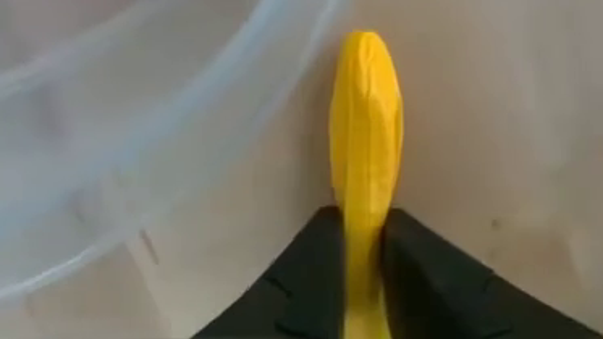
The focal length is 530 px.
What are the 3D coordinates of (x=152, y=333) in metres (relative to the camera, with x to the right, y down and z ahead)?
(-0.034, 0.038, 0.126)

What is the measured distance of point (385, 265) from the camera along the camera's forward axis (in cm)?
9.7

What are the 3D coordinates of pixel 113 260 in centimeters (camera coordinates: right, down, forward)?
(-4.3, 2.1, 12.3)

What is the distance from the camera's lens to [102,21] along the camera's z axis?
0.368 ft

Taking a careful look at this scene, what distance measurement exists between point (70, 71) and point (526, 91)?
0.096 meters

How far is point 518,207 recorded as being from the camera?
0.355 feet

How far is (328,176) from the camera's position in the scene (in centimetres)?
11.2

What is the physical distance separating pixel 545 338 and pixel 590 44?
67 millimetres

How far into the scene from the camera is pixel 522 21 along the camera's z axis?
3.97 inches

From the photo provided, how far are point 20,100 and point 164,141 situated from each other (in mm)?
34

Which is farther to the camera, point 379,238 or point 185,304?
point 185,304

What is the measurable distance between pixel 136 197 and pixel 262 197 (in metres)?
0.029

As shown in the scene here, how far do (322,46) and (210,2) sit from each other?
25mm

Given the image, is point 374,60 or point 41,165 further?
point 41,165

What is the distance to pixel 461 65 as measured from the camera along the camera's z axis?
104 mm

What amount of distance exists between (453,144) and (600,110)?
3.0cm

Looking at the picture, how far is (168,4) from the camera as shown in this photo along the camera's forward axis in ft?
0.359

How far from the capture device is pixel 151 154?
0.117 meters

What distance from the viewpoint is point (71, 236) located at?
124 millimetres

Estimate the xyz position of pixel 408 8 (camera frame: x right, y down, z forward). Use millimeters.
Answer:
(21, -32, 103)
